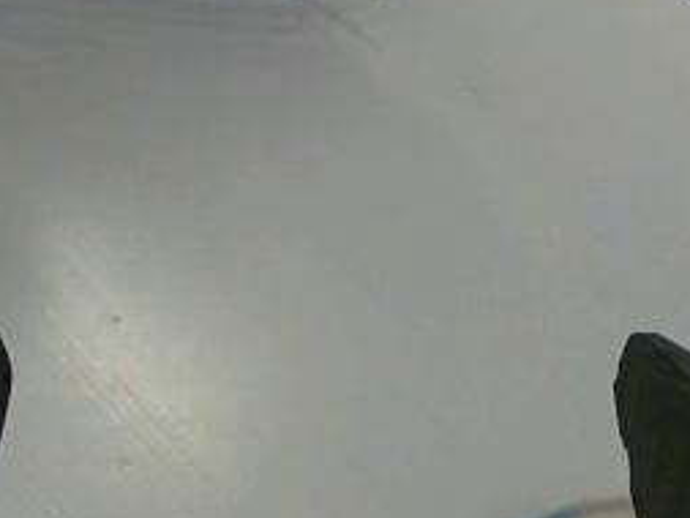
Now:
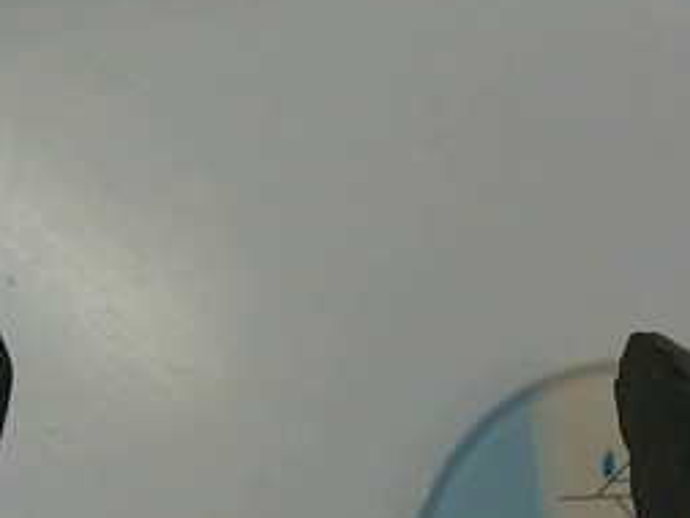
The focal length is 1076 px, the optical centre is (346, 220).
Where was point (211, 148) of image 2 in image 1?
[318, 237]
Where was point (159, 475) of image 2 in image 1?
out of view
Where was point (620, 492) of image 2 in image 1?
out of view
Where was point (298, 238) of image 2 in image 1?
[382, 333]
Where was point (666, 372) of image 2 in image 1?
on the gripper
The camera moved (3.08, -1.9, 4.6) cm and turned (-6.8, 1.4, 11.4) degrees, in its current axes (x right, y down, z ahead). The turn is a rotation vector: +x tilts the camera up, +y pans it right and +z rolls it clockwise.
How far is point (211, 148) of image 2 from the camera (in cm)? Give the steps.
Match in image 1: (318, 237)
Lens distortion: small
Without the rotation = (318, 237) rotated by (6.8, -1.4, -11.4) degrees = (283, 118)
Shift in x = 283 - 211 = 72 px
Pixels from centre = 283 - 346 = -63 px
Depth = (focal length * move right - pixels from centre * move ahead) / shift = (1076 * 3.08 - (-63) * 4.6) / 72 = (3314.08 - (-289.8)) / 72 = 3603.88 / 72 = 50.1 cm
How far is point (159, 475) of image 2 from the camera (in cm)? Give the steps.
Match in image 1: out of view, so can't triangulate
Depth ≈ 45.5 cm
